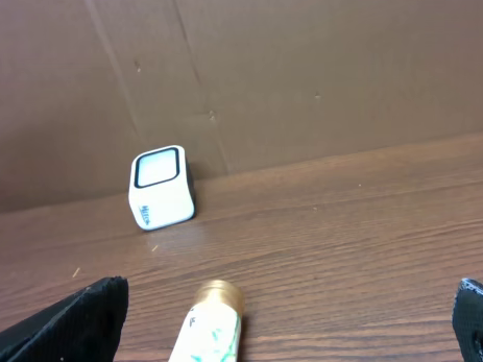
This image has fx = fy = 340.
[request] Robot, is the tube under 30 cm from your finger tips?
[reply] yep
